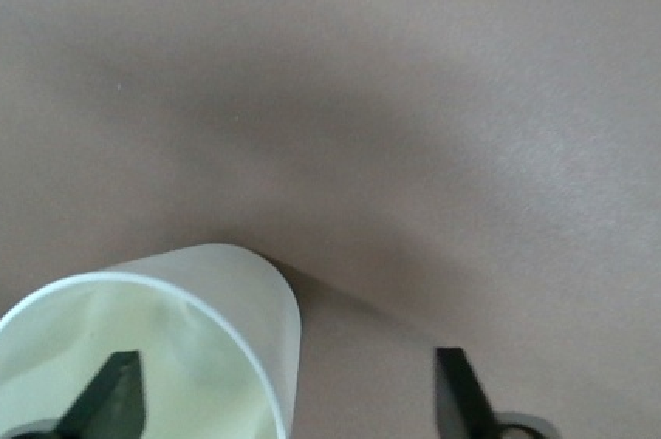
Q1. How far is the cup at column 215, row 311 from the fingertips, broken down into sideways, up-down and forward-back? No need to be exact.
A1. Left by 0.01 m, then up by 0.03 m, then back by 0.03 m.

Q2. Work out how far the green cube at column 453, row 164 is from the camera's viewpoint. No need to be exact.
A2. This photo doesn't show any green cube.

